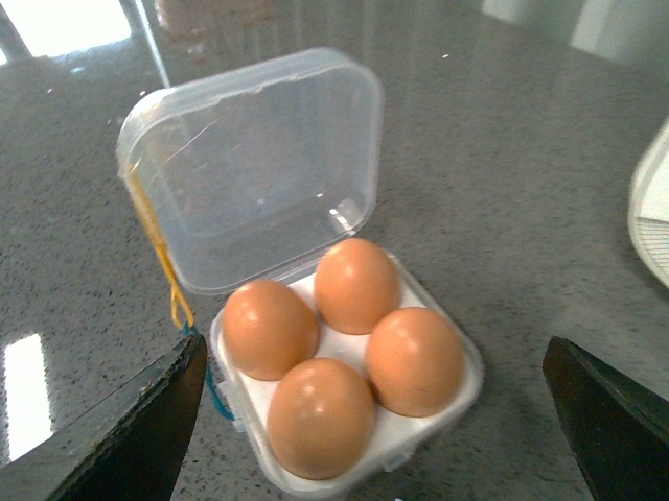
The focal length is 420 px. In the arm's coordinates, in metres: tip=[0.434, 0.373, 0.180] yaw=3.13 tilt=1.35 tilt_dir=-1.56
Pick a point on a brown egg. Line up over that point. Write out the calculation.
Brown egg: at (319, 415)
Spot straight below the gripper: (368, 473)
Gap right in the image: about -0.017 m
Gap up in the image: about 0.011 m
Image right, in the arm's axes = (cos(yaw), sin(yaw)) = (cos(3.13), sin(3.13)) = (-1.000, 0.012)
Image up, in the arm's axes = (-sin(yaw), cos(yaw)) = (-0.012, -1.000)
Move = gap right * image right + gap up * image up = -0.017 * (-1.000, 0.012) + 0.011 * (-0.012, -1.000) = (0.017, -0.011) m
Goal = tip + move = (0.434, 0.373) + (0.017, -0.011) = (0.451, 0.362) m
Length of the move = sqrt(0.017^2 + (-0.011)^2) = 0.02025 m
Lined up to begin with (within 0.02 m)? 0.02025 >= 0.02, so no
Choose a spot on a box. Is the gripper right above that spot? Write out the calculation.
Box: at (465, 386)
Spot straight below the gripper: (368, 473)
Gap right in the image: about 0.042 m
Gap up in the image: about 0.032 m
Image right, in the arm's axes = (cos(yaw), sin(yaw)) = (cos(3.13), sin(3.13)) = (-1.000, 0.012)
Image up, in the arm's axes = (-sin(yaw), cos(yaw)) = (-0.012, -1.000)
Move = gap right * image right + gap up * image up = 0.042 * (-1.000, 0.012) + 0.032 * (-0.012, -1.000) = (-0.042, -0.031) m
Goal = tip + move = (0.434, 0.373) + (-0.042, -0.031) = (0.392, 0.342) m
Length of the move = sqrt((-0.042)^2 + (-0.031)^2) = 0.052 m
Lined up (within 0.02 m)? 0.052 >= 0.02, so no
